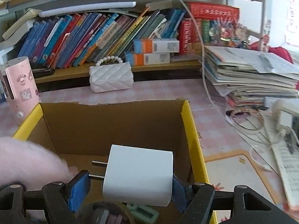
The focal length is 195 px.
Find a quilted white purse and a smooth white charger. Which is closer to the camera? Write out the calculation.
Quilted white purse: pixel (112, 77), depth ~ 52.6 cm
Smooth white charger: pixel (138, 174), depth ~ 12.5 cm
Compare the depths: 12.5 < 52.6
Closer to the camera: smooth white charger
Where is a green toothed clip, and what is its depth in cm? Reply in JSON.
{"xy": [144, 213], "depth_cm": 24.9}
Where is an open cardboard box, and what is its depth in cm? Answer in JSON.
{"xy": [114, 122], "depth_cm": 29.8}
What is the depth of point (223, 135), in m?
0.376
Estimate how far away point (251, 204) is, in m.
0.071
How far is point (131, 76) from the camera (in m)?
0.531
